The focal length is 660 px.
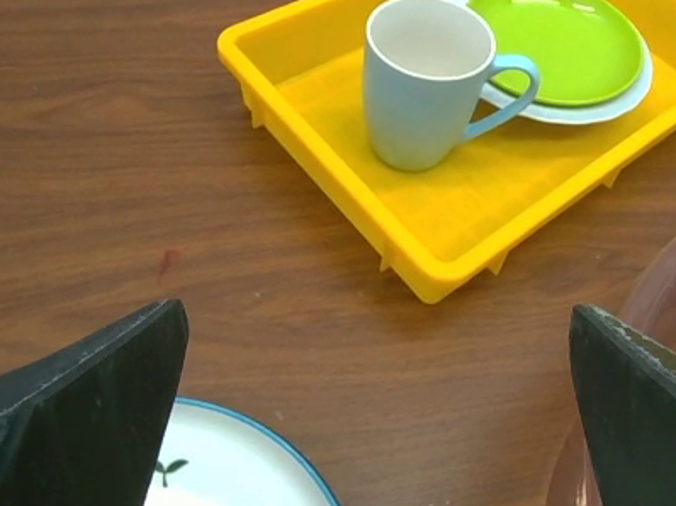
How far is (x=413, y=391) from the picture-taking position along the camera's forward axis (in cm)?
39.7

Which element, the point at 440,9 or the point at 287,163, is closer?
the point at 440,9

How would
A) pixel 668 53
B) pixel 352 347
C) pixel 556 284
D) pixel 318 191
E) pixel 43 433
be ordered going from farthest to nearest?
pixel 668 53 > pixel 318 191 > pixel 556 284 > pixel 352 347 > pixel 43 433

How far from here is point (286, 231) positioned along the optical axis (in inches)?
17.82

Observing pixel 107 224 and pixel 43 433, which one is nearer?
pixel 43 433

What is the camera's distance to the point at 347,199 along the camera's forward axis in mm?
414

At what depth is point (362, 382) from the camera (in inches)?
15.73

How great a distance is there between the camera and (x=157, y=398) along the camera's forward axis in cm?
13.8

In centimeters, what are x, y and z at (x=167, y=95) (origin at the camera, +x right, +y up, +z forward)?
(-12.9, 12.0, 51.3)

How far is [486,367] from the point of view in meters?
0.407

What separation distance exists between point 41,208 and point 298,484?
262mm

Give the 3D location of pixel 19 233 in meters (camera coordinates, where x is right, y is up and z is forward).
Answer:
(-0.201, 0.013, 0.443)

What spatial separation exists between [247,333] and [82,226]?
134 millimetres

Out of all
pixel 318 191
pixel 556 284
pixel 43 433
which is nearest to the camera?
pixel 43 433

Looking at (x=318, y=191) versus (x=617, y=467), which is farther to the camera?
(x=318, y=191)

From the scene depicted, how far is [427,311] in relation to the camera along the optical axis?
42.5 centimetres

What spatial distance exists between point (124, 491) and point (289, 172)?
0.370m

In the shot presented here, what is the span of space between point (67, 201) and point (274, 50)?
0.179m

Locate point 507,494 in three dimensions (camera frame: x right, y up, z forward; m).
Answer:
(0.094, -0.135, 0.368)

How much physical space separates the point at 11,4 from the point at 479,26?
1.276 feet

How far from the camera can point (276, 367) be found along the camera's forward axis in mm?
402

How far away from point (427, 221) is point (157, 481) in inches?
9.27

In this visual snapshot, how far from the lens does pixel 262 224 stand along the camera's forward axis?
1.494ft
